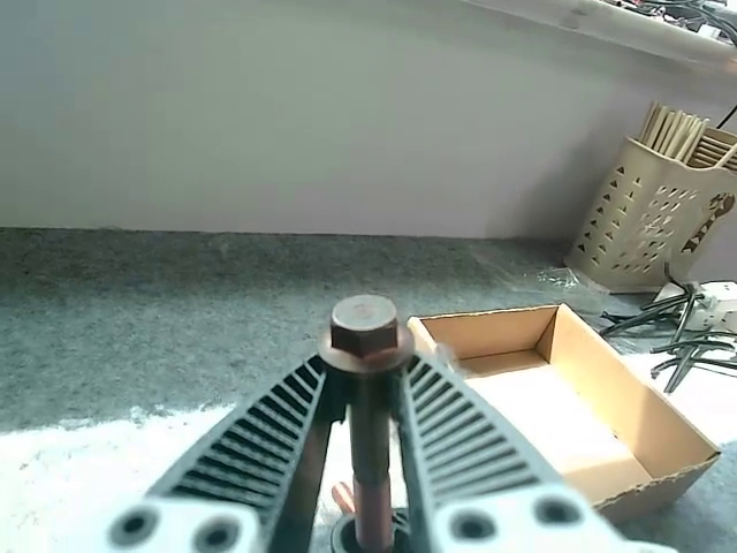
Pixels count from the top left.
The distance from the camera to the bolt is twelve centimetres.
